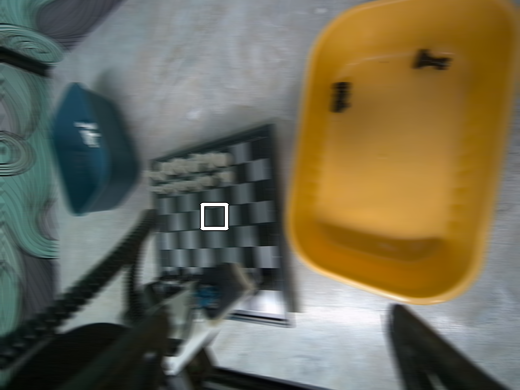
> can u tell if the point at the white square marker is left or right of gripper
left
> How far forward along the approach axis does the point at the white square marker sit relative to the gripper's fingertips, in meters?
0.221
